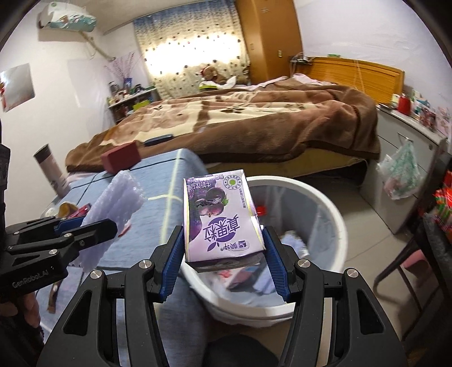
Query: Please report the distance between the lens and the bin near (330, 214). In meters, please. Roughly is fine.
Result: 0.22
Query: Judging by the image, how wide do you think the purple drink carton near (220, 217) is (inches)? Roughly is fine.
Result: 2
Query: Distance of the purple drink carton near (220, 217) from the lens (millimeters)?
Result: 115
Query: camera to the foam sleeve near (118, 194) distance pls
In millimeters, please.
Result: 126
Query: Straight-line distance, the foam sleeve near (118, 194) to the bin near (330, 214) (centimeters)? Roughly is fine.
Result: 27
